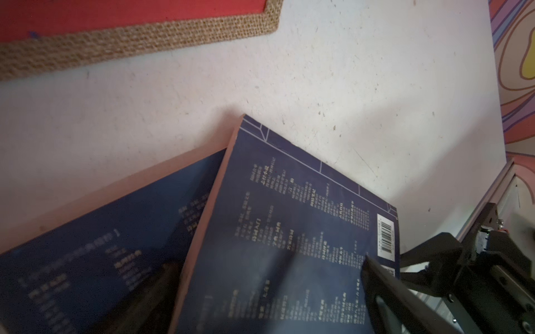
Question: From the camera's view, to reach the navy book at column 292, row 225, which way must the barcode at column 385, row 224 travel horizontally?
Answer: left

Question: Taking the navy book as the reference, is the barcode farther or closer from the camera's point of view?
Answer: farther

